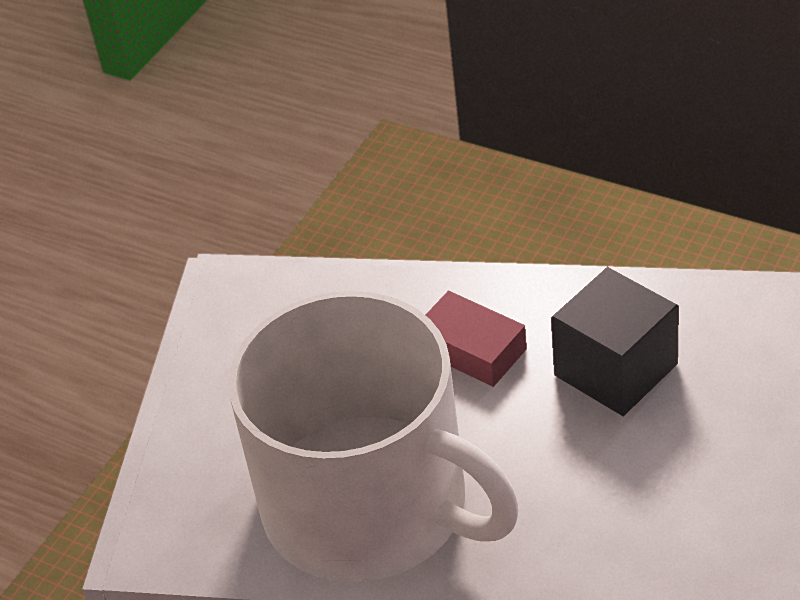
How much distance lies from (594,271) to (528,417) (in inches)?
3.63

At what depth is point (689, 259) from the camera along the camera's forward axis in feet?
4.938

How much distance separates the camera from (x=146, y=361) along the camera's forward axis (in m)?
2.646

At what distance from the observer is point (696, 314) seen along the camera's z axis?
0.799 meters

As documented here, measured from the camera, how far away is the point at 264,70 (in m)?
3.104

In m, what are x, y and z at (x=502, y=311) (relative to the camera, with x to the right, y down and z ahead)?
(0.047, 0.005, 0.812)

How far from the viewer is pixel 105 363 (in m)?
2.652

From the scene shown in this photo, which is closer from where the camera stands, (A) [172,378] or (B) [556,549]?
(B) [556,549]

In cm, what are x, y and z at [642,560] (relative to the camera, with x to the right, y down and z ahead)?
(9.7, 10.4, 70.9)

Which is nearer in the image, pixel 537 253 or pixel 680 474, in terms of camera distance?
pixel 680 474

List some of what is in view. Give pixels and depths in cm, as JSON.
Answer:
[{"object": "block", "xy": [478, 337], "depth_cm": 78.1}]

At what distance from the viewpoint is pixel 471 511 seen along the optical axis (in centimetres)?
73.5

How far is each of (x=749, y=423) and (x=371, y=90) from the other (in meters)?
2.328

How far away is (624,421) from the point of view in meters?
0.760

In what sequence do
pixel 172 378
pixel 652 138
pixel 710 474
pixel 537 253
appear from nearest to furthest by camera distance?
pixel 710 474
pixel 172 378
pixel 537 253
pixel 652 138

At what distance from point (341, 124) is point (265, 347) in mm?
2287

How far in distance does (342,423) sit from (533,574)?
0.371 feet

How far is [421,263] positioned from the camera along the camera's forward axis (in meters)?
0.839
